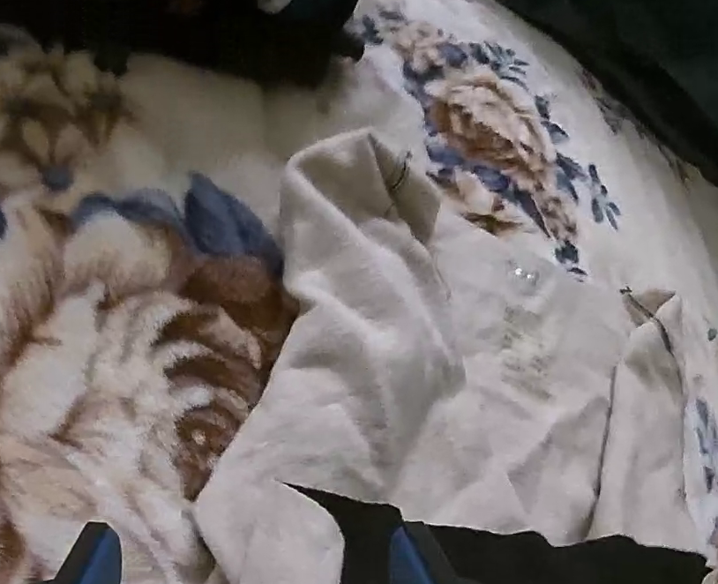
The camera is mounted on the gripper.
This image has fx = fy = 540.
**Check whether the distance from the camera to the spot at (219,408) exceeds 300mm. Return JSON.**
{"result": false}

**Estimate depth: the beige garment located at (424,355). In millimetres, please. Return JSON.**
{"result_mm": 189}

